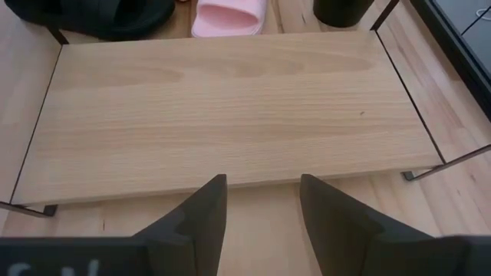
1. Required end-effector translation to the pink slide at <227, 18>, in centimetres?
3.5 left; 9.5 up; 30.2 forward
